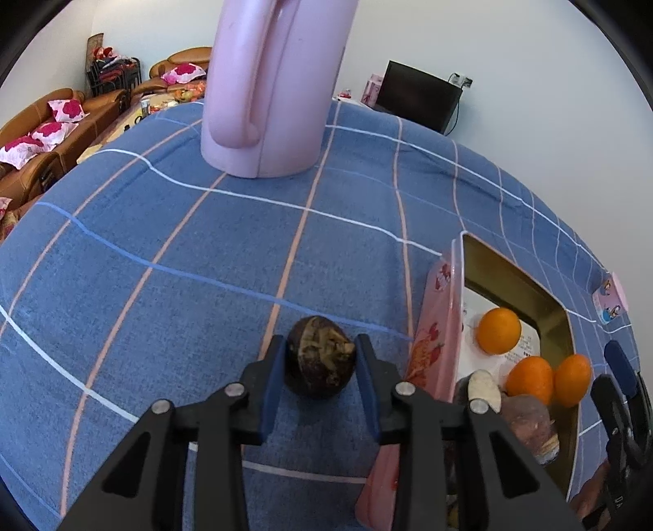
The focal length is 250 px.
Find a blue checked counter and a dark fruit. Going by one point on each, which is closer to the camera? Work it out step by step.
Blue checked counter: pixel (203, 253), depth ≈ 15.2 cm
Dark fruit: pixel (319, 362), depth ≈ 10.3 cm
Compare the depths: 10.3 < 15.2
Closer: dark fruit
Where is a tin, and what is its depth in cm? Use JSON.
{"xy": [436, 334], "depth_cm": 12.3}
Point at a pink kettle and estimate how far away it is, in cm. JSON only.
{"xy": [277, 85], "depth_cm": 15.2}
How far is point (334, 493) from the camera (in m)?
0.087
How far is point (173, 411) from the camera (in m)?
0.063
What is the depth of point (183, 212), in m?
0.169
